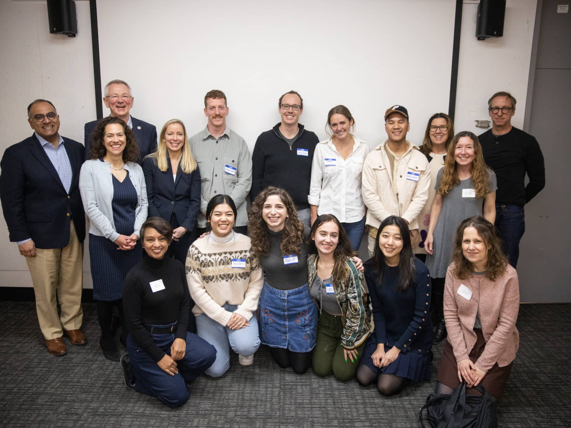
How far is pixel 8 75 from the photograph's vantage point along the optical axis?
11.2 ft

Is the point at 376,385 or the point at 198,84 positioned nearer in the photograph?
the point at 376,385

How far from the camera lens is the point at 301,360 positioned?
2.54m

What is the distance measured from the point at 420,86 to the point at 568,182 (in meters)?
1.62

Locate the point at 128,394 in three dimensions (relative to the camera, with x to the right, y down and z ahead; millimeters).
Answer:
(-943, 1087, 2378)

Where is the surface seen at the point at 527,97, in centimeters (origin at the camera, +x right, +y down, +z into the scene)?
(208, -100, 337)

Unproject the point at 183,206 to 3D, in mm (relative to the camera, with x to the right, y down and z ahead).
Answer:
(-756, -58, 2924)

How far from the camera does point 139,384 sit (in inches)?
92.6

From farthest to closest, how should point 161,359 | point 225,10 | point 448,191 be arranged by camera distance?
point 225,10 > point 448,191 > point 161,359

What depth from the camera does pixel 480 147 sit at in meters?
2.69

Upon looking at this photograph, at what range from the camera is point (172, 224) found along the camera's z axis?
115 inches

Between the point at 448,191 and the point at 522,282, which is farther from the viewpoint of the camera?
the point at 522,282

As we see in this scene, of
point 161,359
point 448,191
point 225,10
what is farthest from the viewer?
point 225,10

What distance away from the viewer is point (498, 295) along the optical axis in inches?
84.1

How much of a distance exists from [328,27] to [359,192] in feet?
4.67

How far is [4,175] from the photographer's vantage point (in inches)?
105

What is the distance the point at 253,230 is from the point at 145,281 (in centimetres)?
72

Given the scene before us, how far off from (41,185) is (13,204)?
0.70 feet

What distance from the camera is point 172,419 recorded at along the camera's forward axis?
217 cm

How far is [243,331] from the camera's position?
102 inches

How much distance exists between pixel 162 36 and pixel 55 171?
1.43 m

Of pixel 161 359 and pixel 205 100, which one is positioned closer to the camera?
pixel 161 359

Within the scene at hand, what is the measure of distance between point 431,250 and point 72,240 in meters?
2.64
